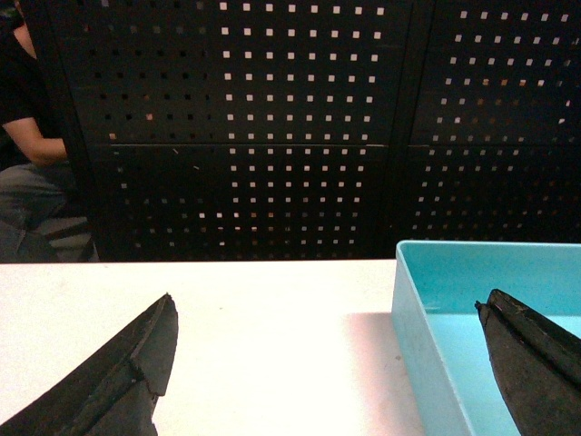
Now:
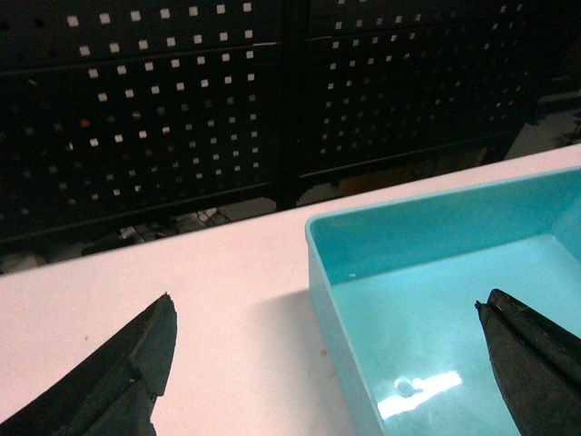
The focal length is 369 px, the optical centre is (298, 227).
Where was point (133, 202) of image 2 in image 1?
[247, 254]
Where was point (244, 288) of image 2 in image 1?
[338, 302]
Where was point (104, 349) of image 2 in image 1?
on the gripper
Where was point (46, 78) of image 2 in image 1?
[221, 151]
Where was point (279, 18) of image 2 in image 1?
[389, 128]
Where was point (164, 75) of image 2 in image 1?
[298, 159]
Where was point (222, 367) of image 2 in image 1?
[315, 349]
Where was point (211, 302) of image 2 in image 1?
[311, 306]
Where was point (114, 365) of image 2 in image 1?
on the gripper
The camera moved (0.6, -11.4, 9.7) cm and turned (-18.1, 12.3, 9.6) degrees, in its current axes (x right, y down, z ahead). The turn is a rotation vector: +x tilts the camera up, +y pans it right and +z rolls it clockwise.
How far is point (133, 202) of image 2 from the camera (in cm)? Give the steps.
Match in image 1: (247, 254)
Lens distortion: small
Without the rotation = (247, 254) rotated by (18.1, -12.3, -9.6) degrees = (155, 150)
Parallax in y = 150 − 202 = -52 px
Pixels from centre = 150 − 227 = -77 px
Depth = (focal length × move down − pixels from centre × move ahead) / parallax = (369 × (-11.4) − (-77) × 9.7) / (-52) = (-4206.6 − (-746.9)) / (-52) = -3459.7 / (-52) = 66.5 cm
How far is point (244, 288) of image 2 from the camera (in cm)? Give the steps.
Match in image 1: (338, 302)
Lens distortion: small
Without the rotation = (338, 302) rotated by (18.1, -12.3, -9.6) degrees = (260, 183)
Parallax in y = 183 − 288 = -105 px
Pixels from centre = 183 − 227 = -44 px
Depth = (focal length × move down − pixels from centre × move ahead) / parallax = (369 × (-11.4) − (-44) × 9.7) / (-105) = (-4206.6 − (-426.8)) / (-105) = -3779.8 / (-105) = 36.0 cm
